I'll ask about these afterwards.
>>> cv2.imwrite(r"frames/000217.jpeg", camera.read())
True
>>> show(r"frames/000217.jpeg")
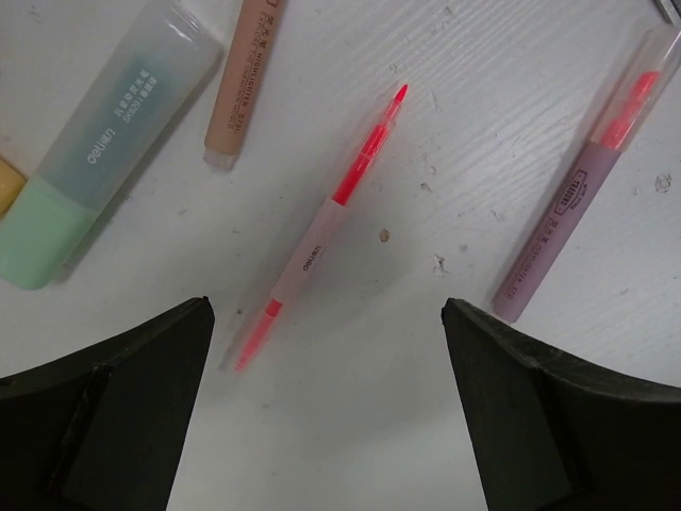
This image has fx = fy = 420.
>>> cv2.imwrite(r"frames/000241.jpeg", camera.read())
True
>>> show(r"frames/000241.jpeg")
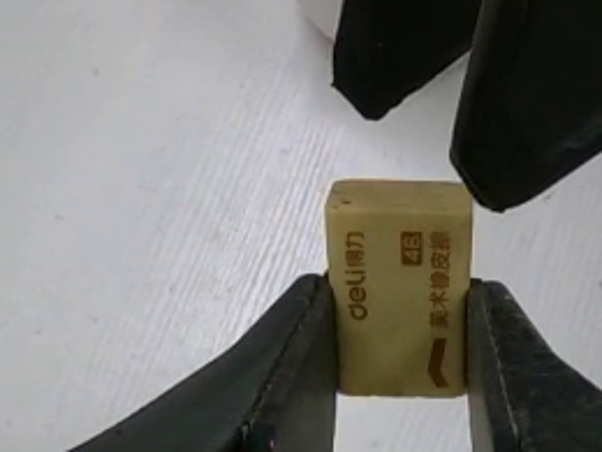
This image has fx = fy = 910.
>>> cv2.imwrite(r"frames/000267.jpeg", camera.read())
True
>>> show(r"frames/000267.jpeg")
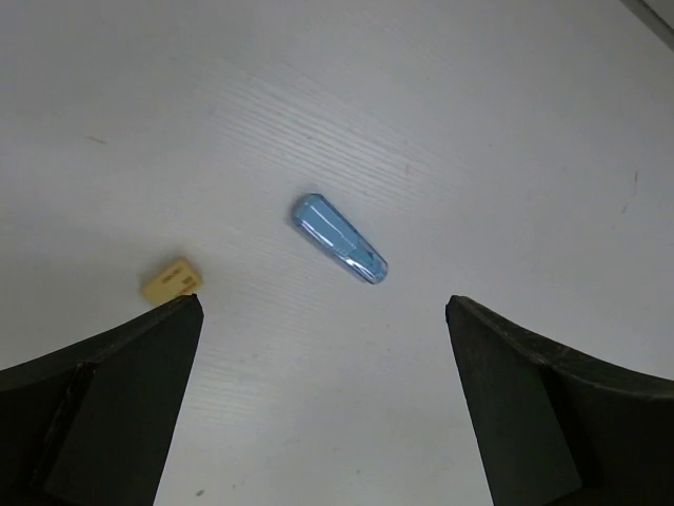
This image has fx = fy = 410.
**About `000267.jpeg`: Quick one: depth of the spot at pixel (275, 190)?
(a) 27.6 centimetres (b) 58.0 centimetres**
(a) 27.6 centimetres

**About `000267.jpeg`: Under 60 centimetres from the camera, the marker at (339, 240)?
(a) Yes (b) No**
(a) Yes

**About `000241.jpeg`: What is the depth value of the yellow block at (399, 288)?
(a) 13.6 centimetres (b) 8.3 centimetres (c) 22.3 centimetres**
(a) 13.6 centimetres

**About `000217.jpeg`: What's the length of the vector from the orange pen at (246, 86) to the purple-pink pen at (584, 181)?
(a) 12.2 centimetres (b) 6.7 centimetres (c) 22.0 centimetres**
(a) 12.2 centimetres

